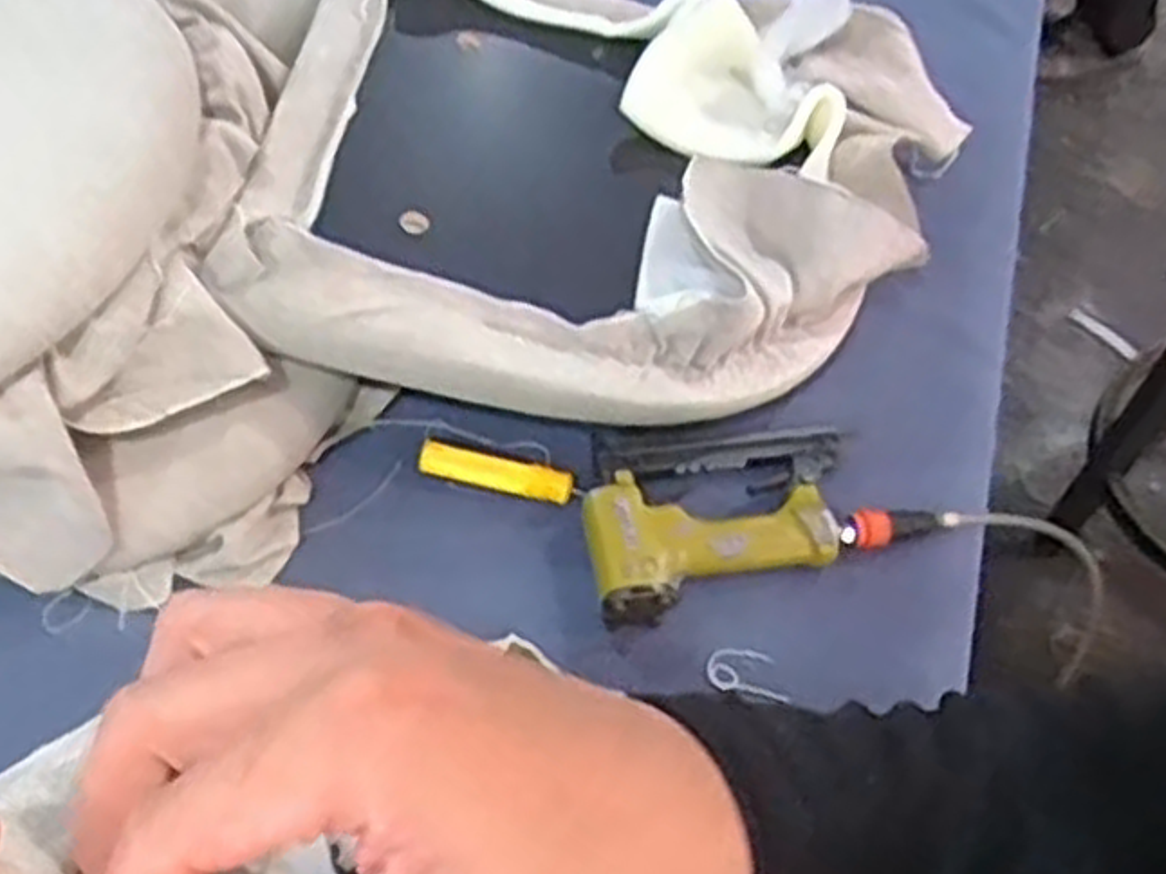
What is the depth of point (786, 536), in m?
0.860
